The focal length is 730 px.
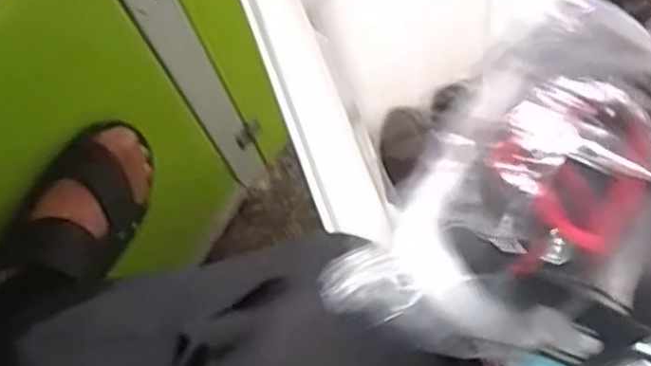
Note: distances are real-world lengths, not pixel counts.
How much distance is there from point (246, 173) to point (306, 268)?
2.342 feet

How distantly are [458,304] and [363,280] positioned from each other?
0.041 m

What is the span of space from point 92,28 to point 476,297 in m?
0.461

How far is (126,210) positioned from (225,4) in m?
0.338

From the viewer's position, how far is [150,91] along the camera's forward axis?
2.343 feet

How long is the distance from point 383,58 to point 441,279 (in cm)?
46.9

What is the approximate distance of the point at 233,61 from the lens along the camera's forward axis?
100.6 centimetres

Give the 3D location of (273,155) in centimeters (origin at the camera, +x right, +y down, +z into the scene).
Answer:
(-7.4, -4.4, 115.4)

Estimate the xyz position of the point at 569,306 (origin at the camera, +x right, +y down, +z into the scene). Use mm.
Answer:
(96, 49, 282)

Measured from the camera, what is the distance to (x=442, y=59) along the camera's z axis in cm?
76.6

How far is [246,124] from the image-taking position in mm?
1050

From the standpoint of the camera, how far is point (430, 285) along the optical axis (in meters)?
0.306

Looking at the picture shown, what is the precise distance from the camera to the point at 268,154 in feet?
3.751

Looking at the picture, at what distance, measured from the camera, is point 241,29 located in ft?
3.190

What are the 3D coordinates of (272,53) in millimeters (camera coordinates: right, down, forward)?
(-39, -102, 587)

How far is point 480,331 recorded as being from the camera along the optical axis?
0.305 m

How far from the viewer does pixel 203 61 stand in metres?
0.836
